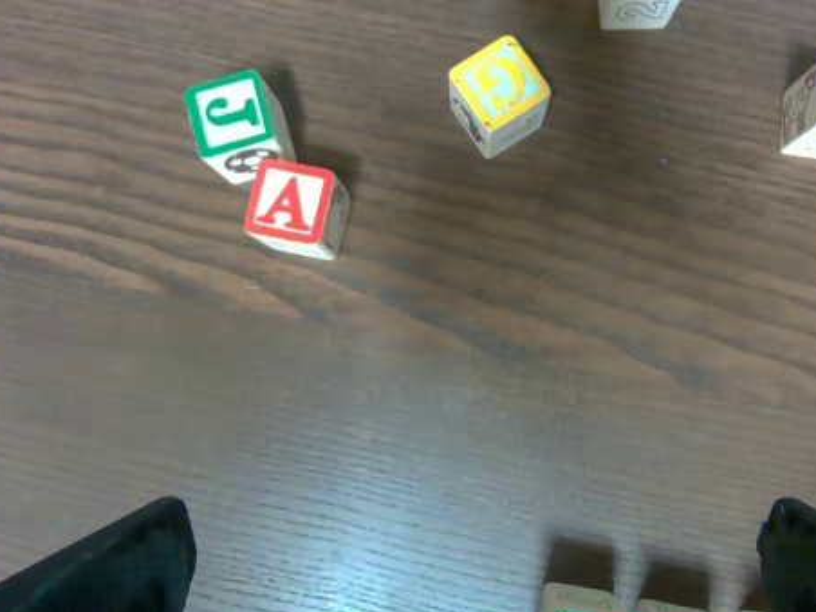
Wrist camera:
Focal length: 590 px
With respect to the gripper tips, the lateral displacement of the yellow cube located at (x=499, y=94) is 1 centimetre to the right.
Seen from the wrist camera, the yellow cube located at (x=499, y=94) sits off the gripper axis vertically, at 5 centimetres up.
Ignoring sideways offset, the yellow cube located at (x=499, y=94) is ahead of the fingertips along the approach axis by 17 centimetres.
